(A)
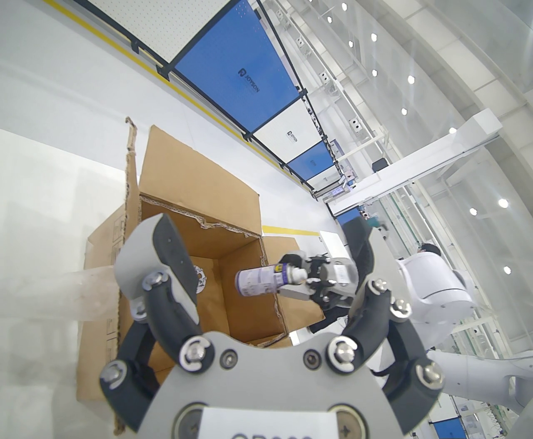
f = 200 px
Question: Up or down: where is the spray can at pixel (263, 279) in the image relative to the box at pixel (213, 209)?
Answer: Down.

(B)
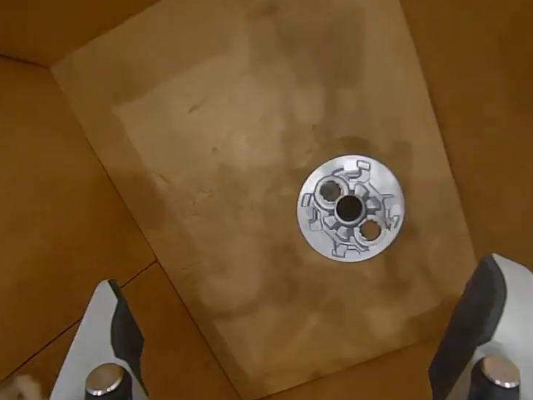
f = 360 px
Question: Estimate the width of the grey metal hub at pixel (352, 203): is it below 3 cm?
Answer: No.

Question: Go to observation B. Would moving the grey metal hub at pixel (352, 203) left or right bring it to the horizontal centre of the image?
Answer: Left.

